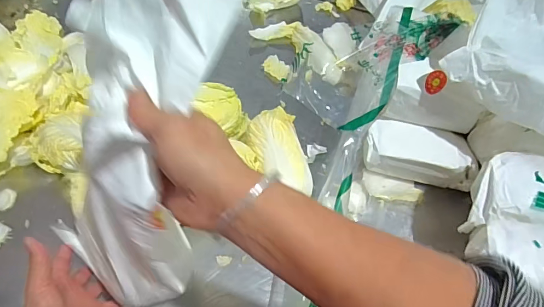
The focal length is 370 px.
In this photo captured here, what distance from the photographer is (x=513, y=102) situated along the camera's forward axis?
49.4 cm

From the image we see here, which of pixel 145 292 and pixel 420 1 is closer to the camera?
pixel 145 292

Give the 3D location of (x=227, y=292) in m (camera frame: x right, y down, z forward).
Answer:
(-0.065, 0.202, 0.542)

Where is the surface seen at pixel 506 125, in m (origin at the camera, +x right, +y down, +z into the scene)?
(0.349, -0.041, 0.554)

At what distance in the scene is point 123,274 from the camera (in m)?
0.38

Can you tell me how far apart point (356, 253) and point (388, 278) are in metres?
0.02

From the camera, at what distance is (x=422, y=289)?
0.20 meters

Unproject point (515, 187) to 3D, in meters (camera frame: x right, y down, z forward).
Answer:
(0.312, 0.043, 0.477)

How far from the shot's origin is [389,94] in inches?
22.54

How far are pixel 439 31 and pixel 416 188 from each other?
266 mm

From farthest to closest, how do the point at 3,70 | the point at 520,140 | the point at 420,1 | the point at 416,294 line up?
the point at 420,1
the point at 3,70
the point at 520,140
the point at 416,294

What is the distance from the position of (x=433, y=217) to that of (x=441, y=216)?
1.4 cm

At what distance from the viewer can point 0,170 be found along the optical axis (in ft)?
1.98

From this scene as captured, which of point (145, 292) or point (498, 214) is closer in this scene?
point (145, 292)

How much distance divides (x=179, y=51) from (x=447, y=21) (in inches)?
21.18

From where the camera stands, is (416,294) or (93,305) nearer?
(416,294)

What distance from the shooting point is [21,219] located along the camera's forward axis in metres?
0.58

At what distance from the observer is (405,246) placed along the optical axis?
21.0 cm

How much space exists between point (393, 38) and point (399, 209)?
0.923ft

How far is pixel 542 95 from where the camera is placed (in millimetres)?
465

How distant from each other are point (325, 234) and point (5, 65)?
0.75 m

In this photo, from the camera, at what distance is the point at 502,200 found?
1.559 ft

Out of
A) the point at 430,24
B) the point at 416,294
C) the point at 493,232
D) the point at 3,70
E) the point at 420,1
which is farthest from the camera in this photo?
the point at 420,1
